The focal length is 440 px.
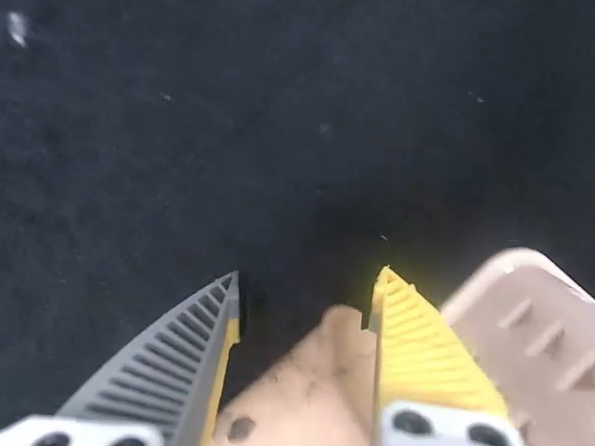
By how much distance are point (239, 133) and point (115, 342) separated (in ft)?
0.316

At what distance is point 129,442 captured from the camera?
6.9cm

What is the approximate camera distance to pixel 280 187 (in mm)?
153

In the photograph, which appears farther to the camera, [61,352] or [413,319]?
[61,352]

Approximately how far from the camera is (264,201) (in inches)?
6.07

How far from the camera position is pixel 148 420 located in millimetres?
79

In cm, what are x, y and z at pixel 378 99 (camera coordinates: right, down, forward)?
(2.6, -4.0, 14.4)

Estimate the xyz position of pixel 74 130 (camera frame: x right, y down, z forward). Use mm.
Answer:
(-70, -29, 138)

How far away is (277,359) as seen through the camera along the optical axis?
0.601 feet

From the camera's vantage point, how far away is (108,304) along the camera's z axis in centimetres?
16.5

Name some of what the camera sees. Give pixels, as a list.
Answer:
- cup (302, 391)

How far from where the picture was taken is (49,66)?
130mm

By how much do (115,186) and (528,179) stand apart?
0.475 ft

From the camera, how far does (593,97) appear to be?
0.151m

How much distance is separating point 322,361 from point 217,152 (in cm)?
9.1

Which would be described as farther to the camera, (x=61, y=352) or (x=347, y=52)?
(x=61, y=352)

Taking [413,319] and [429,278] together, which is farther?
[429,278]
